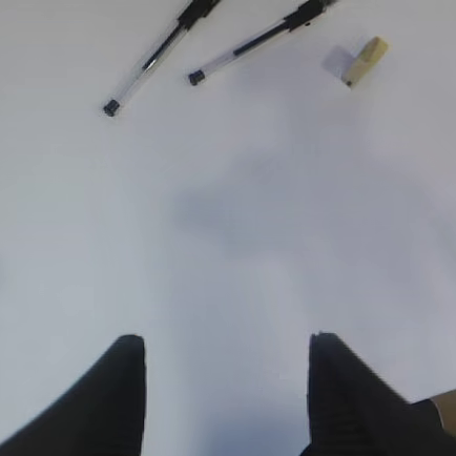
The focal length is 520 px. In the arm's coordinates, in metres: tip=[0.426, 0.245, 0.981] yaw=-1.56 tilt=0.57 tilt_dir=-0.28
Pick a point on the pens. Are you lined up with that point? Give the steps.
Pens: at (162, 52)
Where the gripper would land: (162, 343)
Offset right in the image ≈ -0.007 m
Offset up in the image ≈ 0.196 m
Image right, in the arm's axes = (cos(yaw), sin(yaw)) = (cos(-1.56), sin(-1.56)) = (0.011, -1.000)
Image up, in the arm's axes = (-sin(yaw), cos(yaw)) = (1.000, 0.011)
Move = offset right × image right + offset up × image up = -0.007 × (0.011, -1.000) + 0.196 × (1.000, 0.011) = (0.196, 0.009) m
New position = tip + move = (0.426, 0.245) + (0.196, 0.009) = (0.622, 0.254) m
Distance to move = √(0.196² + 0.009²) = 0.196 m
Lined up (within 0.02 m)? 0.196 ≥ 0.02, so no
